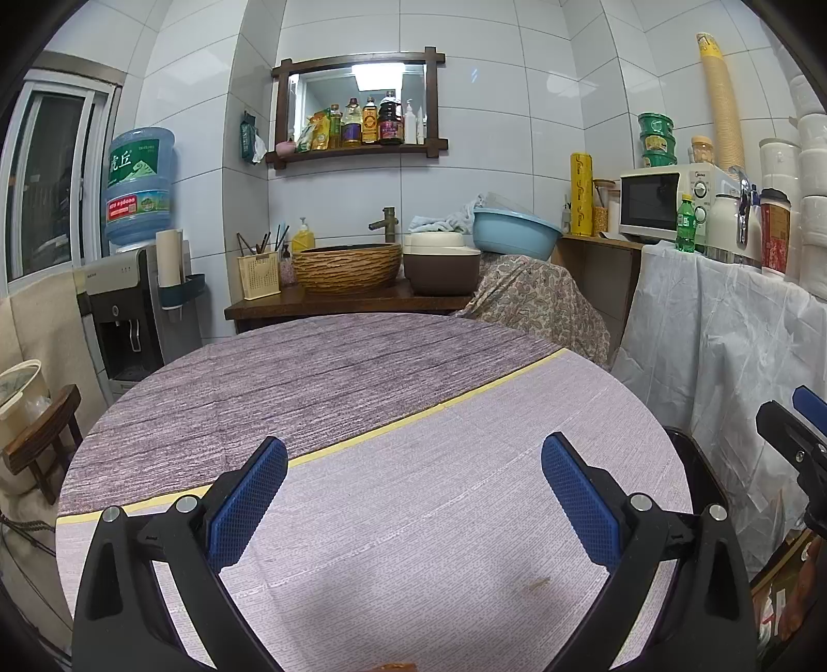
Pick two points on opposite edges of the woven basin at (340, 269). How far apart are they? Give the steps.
True span: about 14.7 cm
Opposite edges: (346, 245), (350, 292)
Apparent span = sqrt((350 - 346)^2 + (292 - 245)^2) = 47 px
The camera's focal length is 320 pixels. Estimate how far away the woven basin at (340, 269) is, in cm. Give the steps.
Depth = focal length * true span / apparent span = 320 * 14.7 / 47 = 100.1 cm
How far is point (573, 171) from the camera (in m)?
1.074
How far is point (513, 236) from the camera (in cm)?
97.5
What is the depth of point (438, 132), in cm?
114.4
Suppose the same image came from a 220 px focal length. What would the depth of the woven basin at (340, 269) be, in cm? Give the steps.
Depth = focal length * true span / apparent span = 220 * 14.7 / 47 = 68.8 cm
